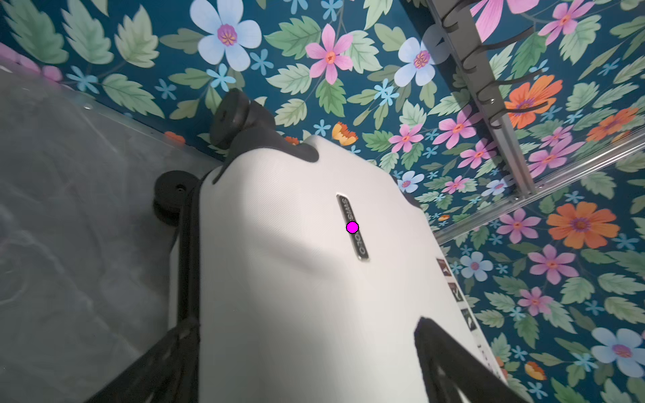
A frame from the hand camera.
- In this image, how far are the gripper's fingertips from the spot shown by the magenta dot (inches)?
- Looks like 5 inches.
